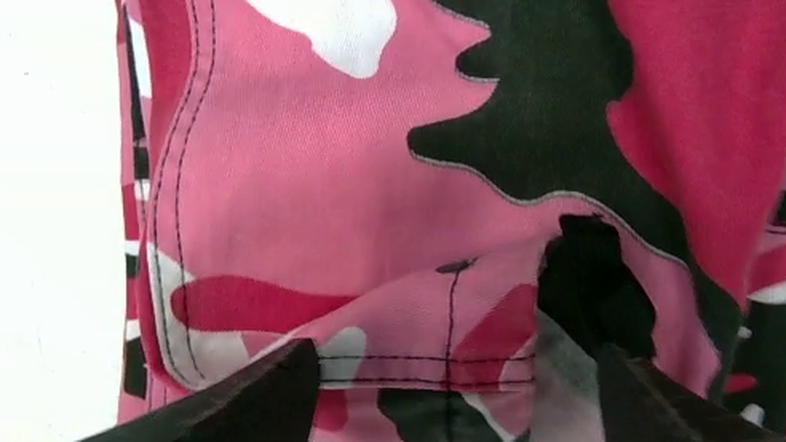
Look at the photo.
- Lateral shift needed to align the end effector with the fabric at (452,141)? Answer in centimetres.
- Left 0.2 cm
